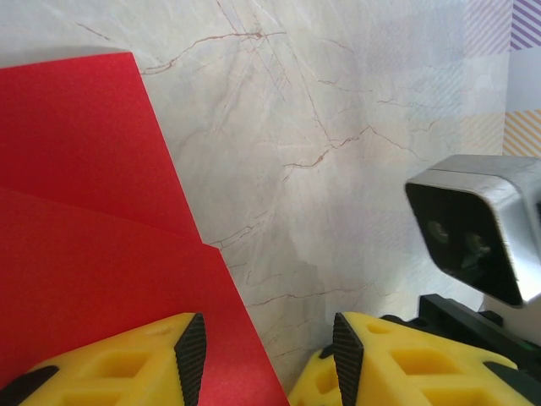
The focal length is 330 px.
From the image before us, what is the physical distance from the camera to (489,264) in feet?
0.348

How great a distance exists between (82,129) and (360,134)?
0.127m

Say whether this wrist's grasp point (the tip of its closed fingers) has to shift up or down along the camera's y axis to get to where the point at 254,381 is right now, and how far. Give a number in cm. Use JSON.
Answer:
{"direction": "down", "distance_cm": 2.8}

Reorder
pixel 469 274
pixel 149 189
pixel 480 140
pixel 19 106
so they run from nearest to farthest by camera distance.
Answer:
pixel 19 106
pixel 149 189
pixel 469 274
pixel 480 140

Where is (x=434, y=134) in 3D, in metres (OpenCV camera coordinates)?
(0.123, -0.051, 0.242)

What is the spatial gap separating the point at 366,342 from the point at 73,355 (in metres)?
0.061

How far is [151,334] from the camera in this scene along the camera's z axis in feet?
0.247

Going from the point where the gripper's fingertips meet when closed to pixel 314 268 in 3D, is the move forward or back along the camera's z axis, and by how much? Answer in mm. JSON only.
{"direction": "forward", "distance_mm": 51}

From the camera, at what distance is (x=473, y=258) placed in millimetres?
112

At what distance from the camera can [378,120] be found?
17.4cm

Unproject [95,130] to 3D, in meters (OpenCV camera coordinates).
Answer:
(-0.037, -0.016, 0.072)

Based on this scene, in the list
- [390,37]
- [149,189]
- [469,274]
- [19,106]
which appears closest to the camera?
[19,106]

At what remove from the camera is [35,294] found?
6.4 cm

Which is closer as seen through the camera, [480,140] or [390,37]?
[390,37]

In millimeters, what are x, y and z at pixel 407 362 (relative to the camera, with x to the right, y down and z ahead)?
(30, 34, 70)

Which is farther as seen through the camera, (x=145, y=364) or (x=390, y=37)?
(x=390, y=37)

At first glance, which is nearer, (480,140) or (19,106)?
(19,106)

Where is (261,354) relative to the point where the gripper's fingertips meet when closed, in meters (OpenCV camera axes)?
(-0.002, 0.019, 0.026)

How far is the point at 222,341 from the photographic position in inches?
4.04

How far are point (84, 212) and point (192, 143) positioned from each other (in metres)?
0.034

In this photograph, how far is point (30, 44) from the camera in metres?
0.064

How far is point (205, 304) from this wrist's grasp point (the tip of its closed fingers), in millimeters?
20

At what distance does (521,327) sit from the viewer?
0.128 m

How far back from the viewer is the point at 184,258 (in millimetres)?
90

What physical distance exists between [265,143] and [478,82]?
1.047 ft

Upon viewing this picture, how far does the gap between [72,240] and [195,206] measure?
0.034 meters

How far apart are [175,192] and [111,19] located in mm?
42
